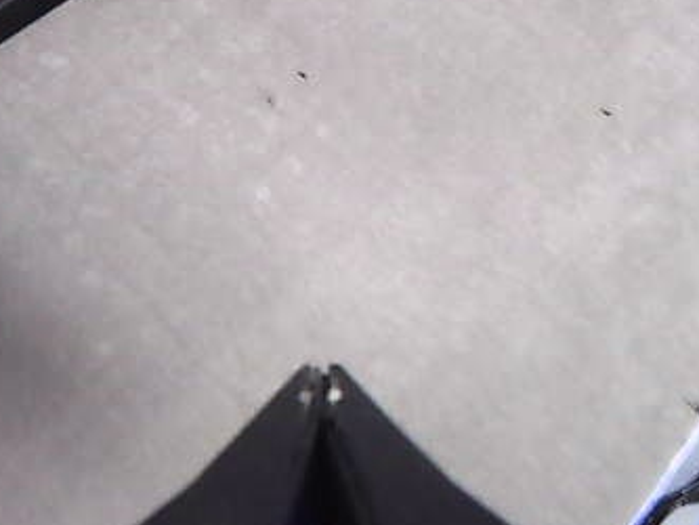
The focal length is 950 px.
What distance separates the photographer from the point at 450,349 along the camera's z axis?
438mm

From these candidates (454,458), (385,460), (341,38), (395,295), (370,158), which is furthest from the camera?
(341,38)

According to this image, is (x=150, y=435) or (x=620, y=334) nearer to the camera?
(x=150, y=435)

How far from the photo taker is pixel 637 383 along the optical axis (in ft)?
1.476

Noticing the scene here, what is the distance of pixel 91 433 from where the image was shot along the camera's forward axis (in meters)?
0.391

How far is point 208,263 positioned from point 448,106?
156 mm

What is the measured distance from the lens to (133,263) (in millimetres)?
426

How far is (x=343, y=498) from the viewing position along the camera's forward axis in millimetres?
102

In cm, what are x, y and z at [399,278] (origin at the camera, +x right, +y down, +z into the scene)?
(2.4, 0.7, 44.9)

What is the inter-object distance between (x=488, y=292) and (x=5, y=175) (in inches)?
9.12

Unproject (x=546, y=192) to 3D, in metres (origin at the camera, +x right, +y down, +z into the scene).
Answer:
(0.100, -0.036, 0.486)

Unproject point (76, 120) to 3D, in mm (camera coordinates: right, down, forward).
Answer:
(-132, -68, 453)

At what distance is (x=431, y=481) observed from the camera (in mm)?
97

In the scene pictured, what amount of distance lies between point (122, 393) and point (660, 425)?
0.787 ft

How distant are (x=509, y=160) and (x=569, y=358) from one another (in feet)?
0.350

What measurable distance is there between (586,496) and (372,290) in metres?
0.128

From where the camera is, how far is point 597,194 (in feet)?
1.611

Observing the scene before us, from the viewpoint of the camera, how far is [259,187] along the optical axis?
1.493ft

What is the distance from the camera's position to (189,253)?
1.421 ft

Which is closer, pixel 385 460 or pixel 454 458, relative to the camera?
pixel 385 460

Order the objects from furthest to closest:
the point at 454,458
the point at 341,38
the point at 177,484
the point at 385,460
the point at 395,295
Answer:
the point at 341,38 → the point at 395,295 → the point at 454,458 → the point at 177,484 → the point at 385,460

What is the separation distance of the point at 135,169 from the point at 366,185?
0.112m

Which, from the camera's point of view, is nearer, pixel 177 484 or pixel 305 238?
pixel 177 484
